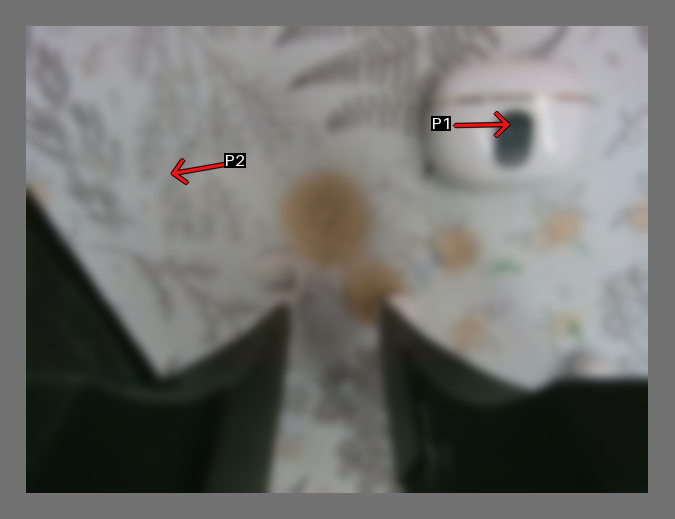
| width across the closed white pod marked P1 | 5.2 centimetres. |
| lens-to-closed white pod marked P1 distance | 12.9 centimetres. |
